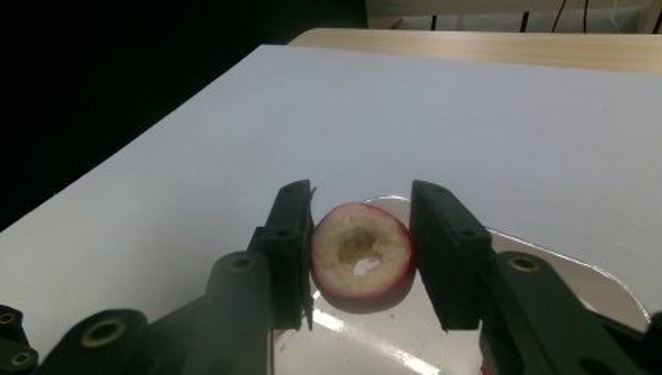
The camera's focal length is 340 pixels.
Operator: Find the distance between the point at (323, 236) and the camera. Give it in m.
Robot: Close to 0.093 meters.
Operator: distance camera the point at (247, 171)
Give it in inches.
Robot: That's 11.9 inches.
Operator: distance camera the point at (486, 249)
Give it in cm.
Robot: 7.1 centimeters.
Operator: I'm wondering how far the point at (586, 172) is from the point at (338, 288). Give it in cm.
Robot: They're about 19.9 centimeters apart.
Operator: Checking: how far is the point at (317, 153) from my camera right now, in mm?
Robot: That's 292 millimeters.
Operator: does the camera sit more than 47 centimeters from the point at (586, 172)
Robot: Nope
